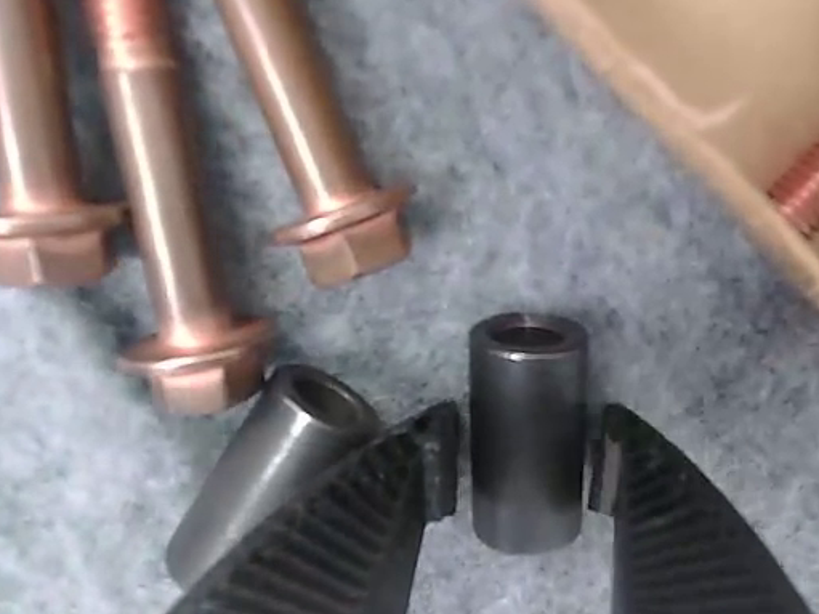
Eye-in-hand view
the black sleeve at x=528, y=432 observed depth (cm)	10.9
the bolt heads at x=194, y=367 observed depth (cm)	10.4
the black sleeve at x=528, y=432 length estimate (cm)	3.8
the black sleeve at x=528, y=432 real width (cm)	1.8
